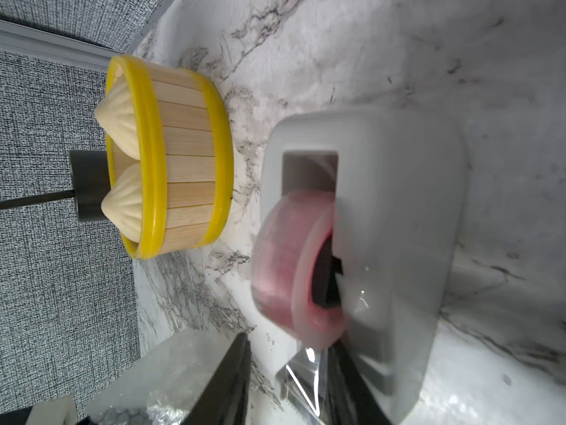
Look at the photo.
What move in the plane at right angles to the fingers makes the tool tip face the pink tape roll at pixel [288, 263] head-on? Measure in cm. left by 0.1 cm and up by 4.8 cm
Tell me the distance from the viewpoint to the pink tape roll at pixel [288, 263]. Measure in cm. 6.4 cm
